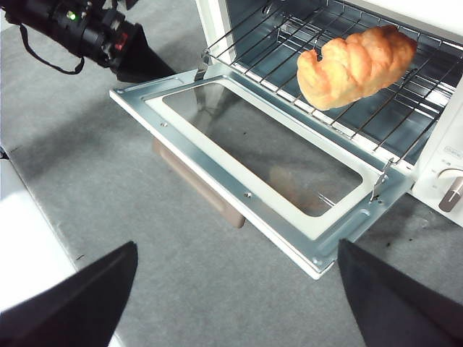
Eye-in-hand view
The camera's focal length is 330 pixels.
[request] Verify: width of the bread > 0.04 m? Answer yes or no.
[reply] yes
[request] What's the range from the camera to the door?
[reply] 0.289 m
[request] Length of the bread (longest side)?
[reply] 0.113 m
